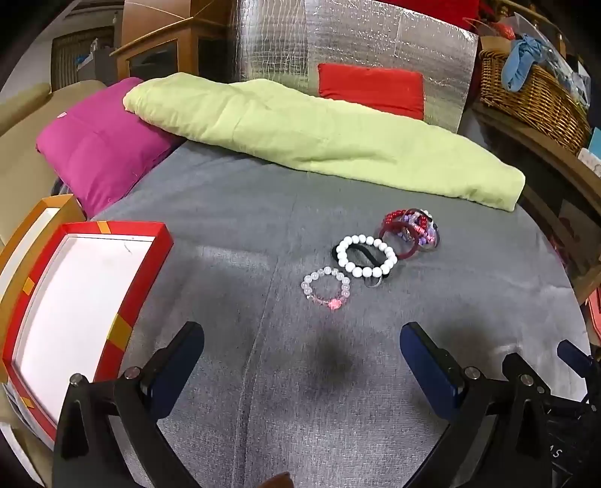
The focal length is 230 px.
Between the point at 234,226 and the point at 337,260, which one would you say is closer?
the point at 337,260

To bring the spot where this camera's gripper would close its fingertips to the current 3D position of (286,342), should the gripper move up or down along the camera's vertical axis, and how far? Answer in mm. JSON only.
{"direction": "down", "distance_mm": 34}

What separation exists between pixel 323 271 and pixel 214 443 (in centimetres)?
18.6

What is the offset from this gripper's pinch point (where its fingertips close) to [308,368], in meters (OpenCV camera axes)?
(0.007, 0.051, 0.032)

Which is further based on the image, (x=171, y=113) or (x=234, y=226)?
(x=171, y=113)

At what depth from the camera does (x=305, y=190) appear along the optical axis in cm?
33.9

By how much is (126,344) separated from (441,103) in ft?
3.702

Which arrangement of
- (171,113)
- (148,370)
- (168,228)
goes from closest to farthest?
(148,370) → (168,228) → (171,113)

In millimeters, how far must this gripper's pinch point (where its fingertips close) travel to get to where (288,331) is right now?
62

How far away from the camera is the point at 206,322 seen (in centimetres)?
18.5

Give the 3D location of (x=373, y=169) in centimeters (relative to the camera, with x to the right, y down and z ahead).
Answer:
(12.8, -15.3, 36.9)

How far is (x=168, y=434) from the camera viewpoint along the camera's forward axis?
0.113 metres

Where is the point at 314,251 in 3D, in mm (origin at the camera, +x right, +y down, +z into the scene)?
(16, -6, 252)

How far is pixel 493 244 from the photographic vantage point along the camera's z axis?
0.285m

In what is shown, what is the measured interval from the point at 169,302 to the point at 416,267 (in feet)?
0.861

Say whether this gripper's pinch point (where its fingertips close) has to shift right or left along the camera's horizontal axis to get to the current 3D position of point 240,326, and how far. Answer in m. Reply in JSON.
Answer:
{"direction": "left", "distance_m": 0.050}

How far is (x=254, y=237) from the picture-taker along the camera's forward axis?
0.859 ft

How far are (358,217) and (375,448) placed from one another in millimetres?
265

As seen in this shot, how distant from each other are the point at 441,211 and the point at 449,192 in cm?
7.2

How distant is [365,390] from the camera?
0.150 metres

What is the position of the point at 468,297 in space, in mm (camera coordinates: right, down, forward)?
(195, 46, 212)

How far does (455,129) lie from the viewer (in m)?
0.701

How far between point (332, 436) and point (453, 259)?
250 millimetres

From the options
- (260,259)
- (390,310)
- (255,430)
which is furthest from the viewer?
(260,259)

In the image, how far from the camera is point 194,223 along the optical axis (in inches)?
10.75

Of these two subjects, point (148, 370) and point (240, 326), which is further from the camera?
point (240, 326)

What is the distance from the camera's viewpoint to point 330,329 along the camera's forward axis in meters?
0.188
